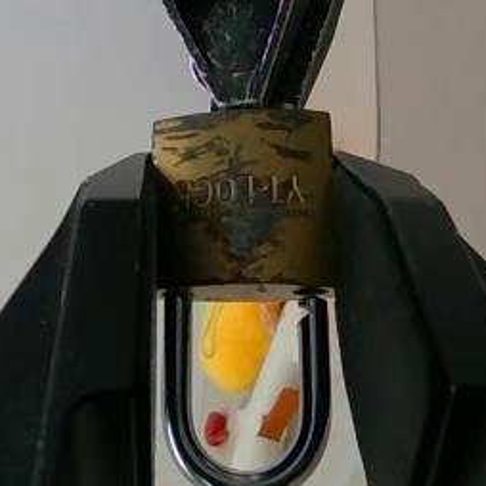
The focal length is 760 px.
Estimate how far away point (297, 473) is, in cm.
9.1
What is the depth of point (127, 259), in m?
0.072
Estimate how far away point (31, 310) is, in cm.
6.9
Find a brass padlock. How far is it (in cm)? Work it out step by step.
Position in the image: (240, 199)
Opposite edges: (242, 110), (242, 282)
Apparent size = 282 - 110 = 172 px
Physical size ≈ 2.1 cm
Distance = focal length × physical size / apparent size = 760 × 2.1 / 172 = 9.3 cm
